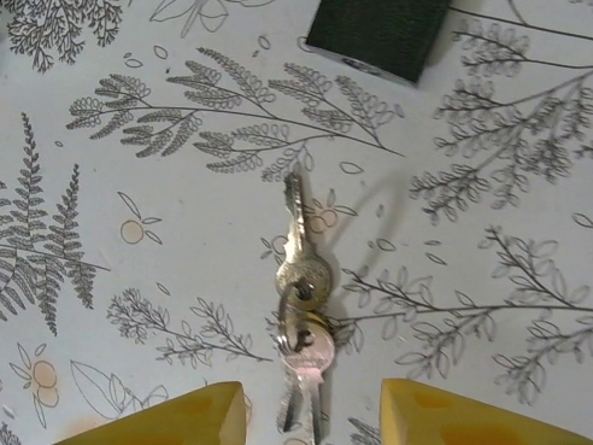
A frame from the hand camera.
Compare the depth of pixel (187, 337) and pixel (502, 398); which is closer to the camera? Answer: pixel (502, 398)
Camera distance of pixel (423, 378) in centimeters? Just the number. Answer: 13.1
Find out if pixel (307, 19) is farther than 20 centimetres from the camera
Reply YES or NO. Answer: NO
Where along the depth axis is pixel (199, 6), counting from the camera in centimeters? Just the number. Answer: 14.3
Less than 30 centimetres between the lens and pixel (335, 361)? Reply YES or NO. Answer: YES
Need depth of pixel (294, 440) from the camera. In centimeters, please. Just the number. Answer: 14.5
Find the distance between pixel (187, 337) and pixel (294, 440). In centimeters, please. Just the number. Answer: 4.7
